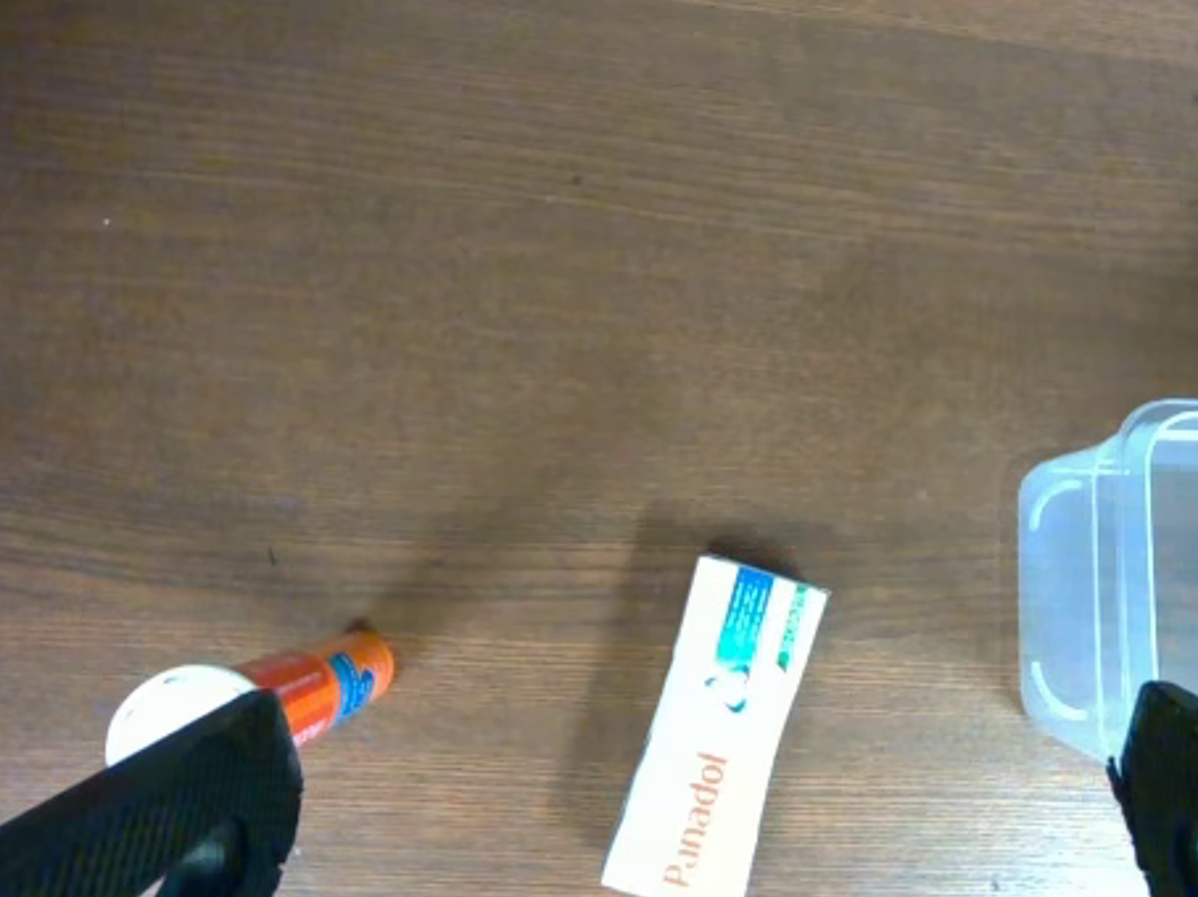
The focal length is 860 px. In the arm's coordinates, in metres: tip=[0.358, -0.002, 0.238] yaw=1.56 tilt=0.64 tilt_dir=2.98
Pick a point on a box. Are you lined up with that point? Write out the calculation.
Box: pixel (682, 848)
Going straight down, the gripper lands at: (642, 624)
Error right in the picture ≈ 0.014 m
Error up in the picture ≈ -0.076 m
Picture right, in the arm's axes = (cos(yaw), sin(yaw)) = (cos(1.56), sin(1.56)) = (0.011, 1.000)
Picture up, in the arm's axes = (-sin(yaw), cos(yaw)) = (-1.000, 0.011)
Move = error right * picture right + error up * picture up = 0.014 * (0.011, 1.000) + (-0.076) * (-1.000, 0.011) = (0.076, 0.013) m
New position = tip + move = (0.358, -0.002) + (0.076, 0.013) = (0.434, 0.011) m
Distance to move = sqrt(0.076^2 + 0.013^2) = 0.077 m
Lined up (within 0.02 m)? 0.077 >= 0.02, so no
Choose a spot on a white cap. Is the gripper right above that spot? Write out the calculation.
White cap: pixel (191, 689)
Going straight down, the gripper lands at: (642, 624)
Error right in the picture ≈ -0.106 m
Error up in the picture ≈ -0.008 m
Picture right, in the arm's axes = (cos(yaw), sin(yaw)) = (cos(1.56), sin(1.56)) = (0.011, 1.000)
Picture up, in the arm's axes = (-sin(yaw), cos(yaw)) = (-1.000, 0.011)
Move = error right * picture right + error up * picture up = -0.106 * (0.011, 1.000) + (-0.008) * (-1.000, 0.011) = (0.007, -0.106) m
New position = tip + move = (0.358, -0.002) + (0.007, -0.106) = (0.365, -0.108) m
Distance to move = sqrt(0.007^2 + (-0.106)^2) = 0.106 m
Lined up (within 0.02 m)? 0.106 >= 0.02, so no
